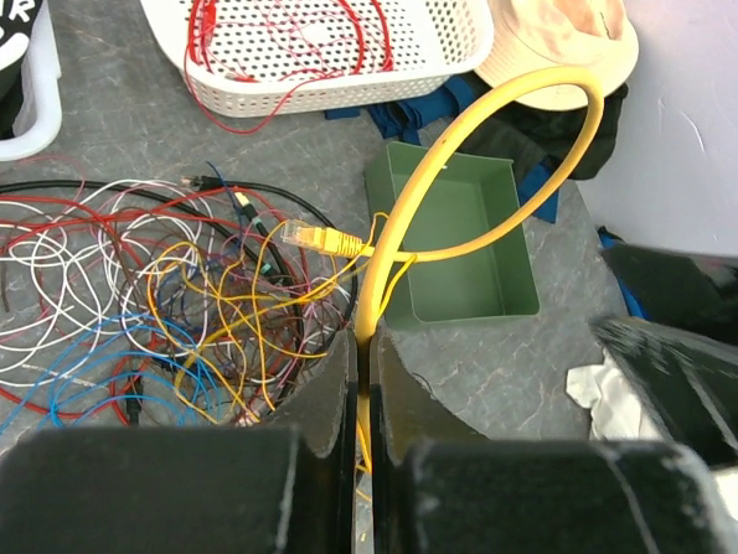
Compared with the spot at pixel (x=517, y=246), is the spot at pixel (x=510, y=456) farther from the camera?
Nope.
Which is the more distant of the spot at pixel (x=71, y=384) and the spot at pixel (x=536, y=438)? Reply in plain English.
the spot at pixel (x=536, y=438)
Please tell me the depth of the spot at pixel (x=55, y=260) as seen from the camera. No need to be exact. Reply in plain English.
Somewhere near 40cm.
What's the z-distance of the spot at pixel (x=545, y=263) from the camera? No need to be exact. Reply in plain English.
The spot at pixel (x=545, y=263) sits about 69cm away.
